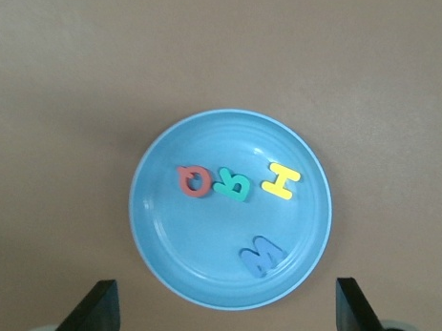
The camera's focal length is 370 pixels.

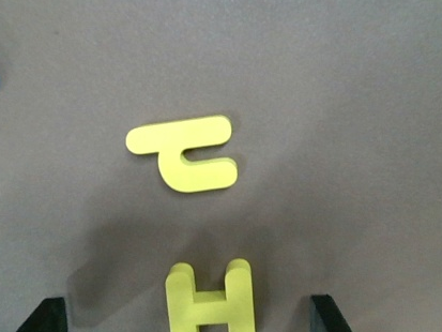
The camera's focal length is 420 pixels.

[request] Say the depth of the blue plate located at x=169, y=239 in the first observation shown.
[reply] 39.0 centimeters from the camera.
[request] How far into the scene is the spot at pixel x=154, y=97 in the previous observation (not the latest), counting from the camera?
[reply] Close to 38.9 centimeters.
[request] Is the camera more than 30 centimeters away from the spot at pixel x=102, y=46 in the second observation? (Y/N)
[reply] N
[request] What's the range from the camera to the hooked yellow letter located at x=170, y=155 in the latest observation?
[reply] 13.4 centimeters or so.
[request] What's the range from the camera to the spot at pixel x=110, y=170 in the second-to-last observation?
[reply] It's roughly 40.3 centimeters from the lens.
